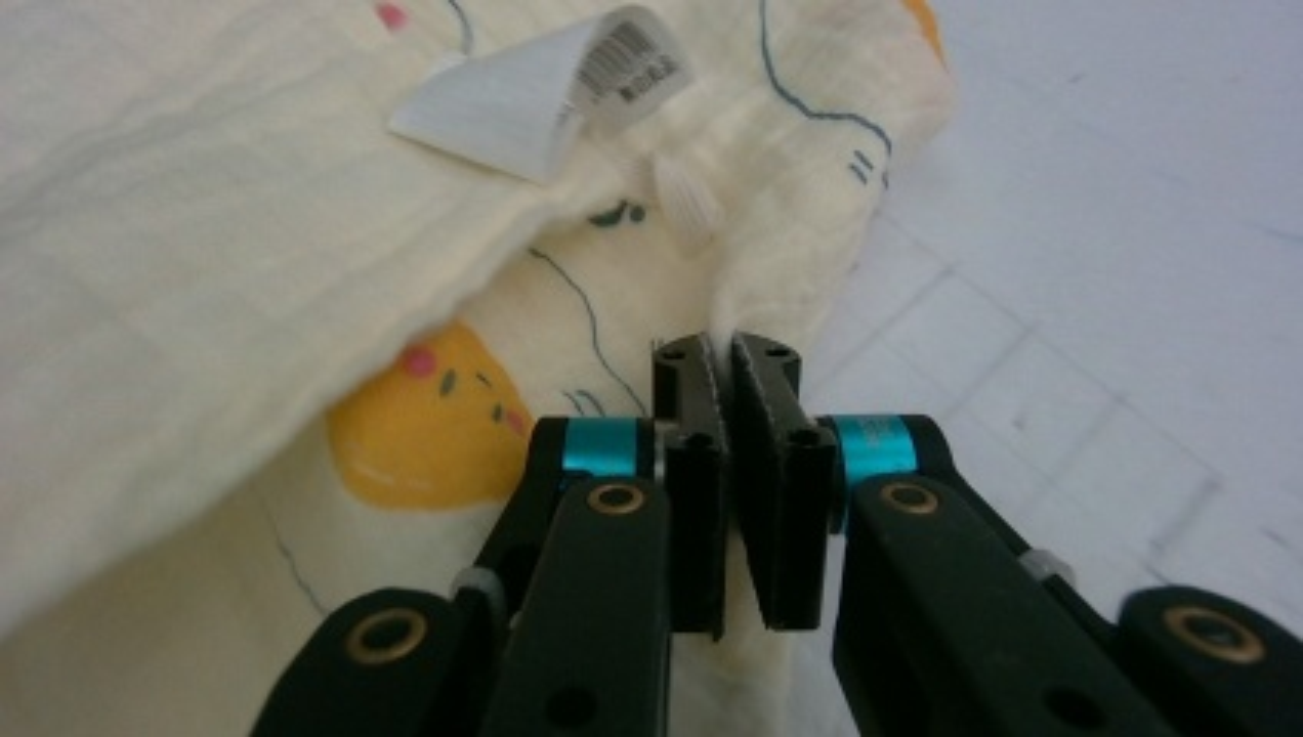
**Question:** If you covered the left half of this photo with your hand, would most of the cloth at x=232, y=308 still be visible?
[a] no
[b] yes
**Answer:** a

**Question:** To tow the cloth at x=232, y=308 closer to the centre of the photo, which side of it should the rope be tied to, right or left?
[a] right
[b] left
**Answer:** a

